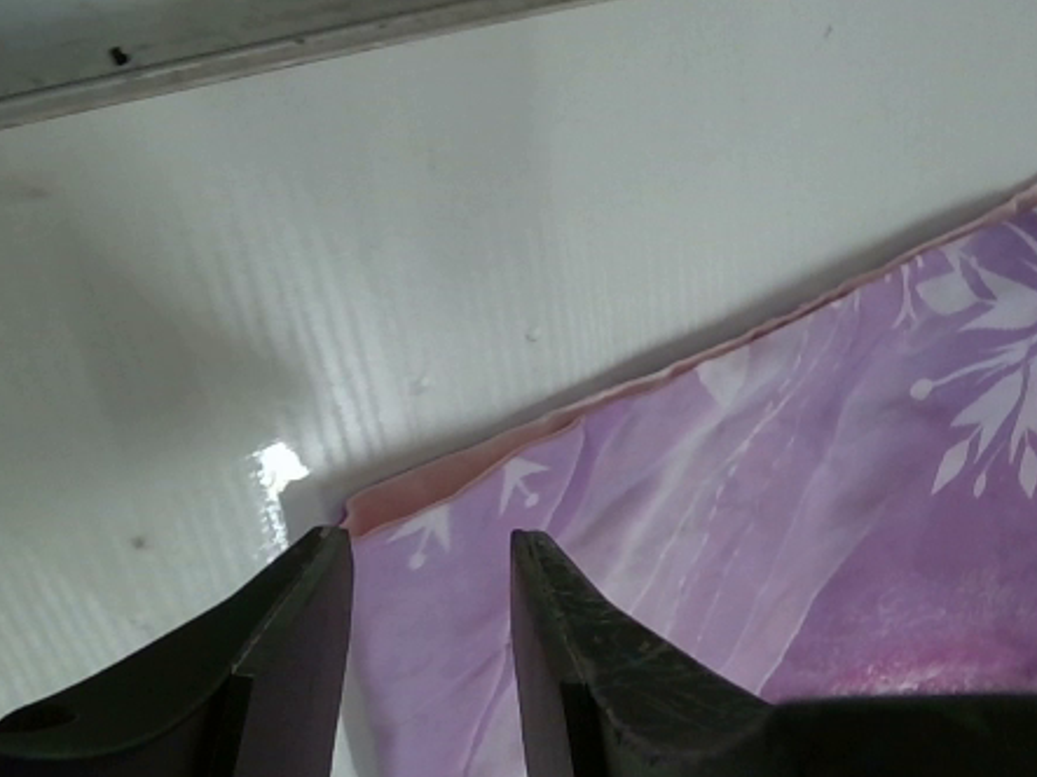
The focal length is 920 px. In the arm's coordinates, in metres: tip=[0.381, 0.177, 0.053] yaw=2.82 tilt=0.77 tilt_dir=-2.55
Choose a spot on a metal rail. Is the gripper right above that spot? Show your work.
Metal rail: at (293, 1)
Where the gripper would land: (334, 481)
Gap right in the image: about -0.004 m
Gap up in the image: about 0.085 m
Image right, in the arm's axes = (cos(yaw), sin(yaw)) = (cos(2.82), sin(2.82)) = (-0.949, 0.316)
Image up, in the arm's axes = (-sin(yaw), cos(yaw)) = (-0.316, -0.949)
Move = gap right * image right + gap up * image up = -0.004 * (-0.949, 0.316) + 0.085 * (-0.316, -0.949) = (-0.023, -0.082) m
Goal = tip + move = (0.381, 0.177) + (-0.023, -0.082) = (0.358, 0.095) m
Length of the move = sqrt((-0.023)^2 + (-0.082)^2) = 0.085 m
Lined up (within 0.02 m)? 0.085 >= 0.02, so no
